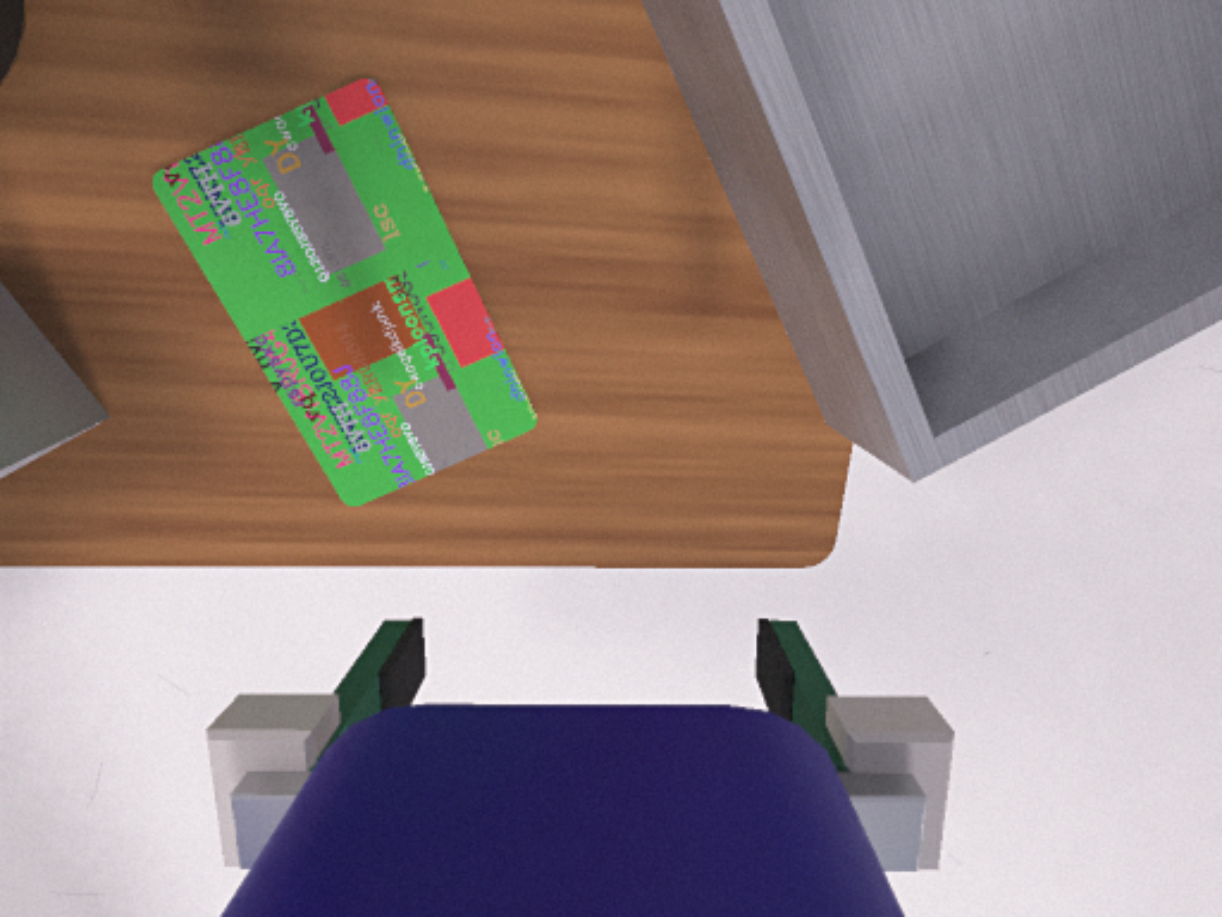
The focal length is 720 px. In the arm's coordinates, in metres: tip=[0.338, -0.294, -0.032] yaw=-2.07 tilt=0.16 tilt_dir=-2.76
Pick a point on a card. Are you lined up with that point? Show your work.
Card: at (349, 292)
Where the gripper would land: (575, 553)
Error right in the picture ≈ -0.052 m
Error up in the picture ≈ 0.071 m
Picture right, in the arm's axes = (cos(yaw), sin(yaw)) = (cos(-2.07), sin(-2.07)) = (-0.479, -0.878)
Picture up, in the arm's axes = (-sin(yaw), cos(yaw)) = (0.878, -0.479)
Move = error right · picture right + error up · picture up = -0.052 · (-0.479, -0.878) + 0.071 · (0.878, -0.479) = (0.087, 0.012) m
Goal = tip + move = (0.338, -0.294) + (0.087, 0.012) = (0.425, -0.282) m
Distance to move = √(0.087² + 0.012²) = 0.088 m
Lined up (within 0.02 m)? 0.088 ≥ 0.02, so no
